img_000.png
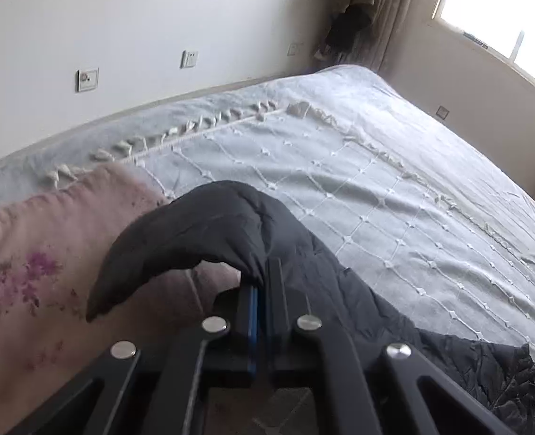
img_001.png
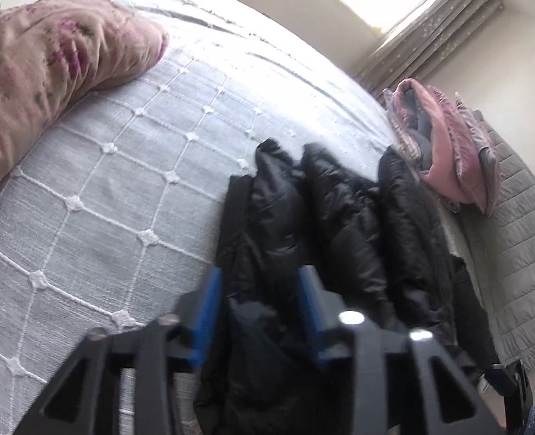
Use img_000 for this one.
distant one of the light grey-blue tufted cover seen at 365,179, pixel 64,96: pixel 64,96
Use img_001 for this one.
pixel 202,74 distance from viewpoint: 13.4 inches
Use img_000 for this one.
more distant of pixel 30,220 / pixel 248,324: pixel 30,220
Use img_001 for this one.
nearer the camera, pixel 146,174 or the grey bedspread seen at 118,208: the grey bedspread seen at 118,208
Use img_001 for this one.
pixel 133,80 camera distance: 9.8 inches
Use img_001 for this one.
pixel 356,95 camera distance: 41.1 inches
